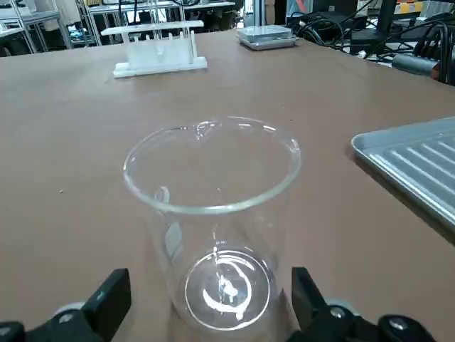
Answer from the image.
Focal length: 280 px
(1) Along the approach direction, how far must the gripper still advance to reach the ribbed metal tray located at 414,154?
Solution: 0.139 meters.
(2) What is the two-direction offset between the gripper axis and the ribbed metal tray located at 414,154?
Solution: Right by 0.203 meters, then up by 0.057 meters.
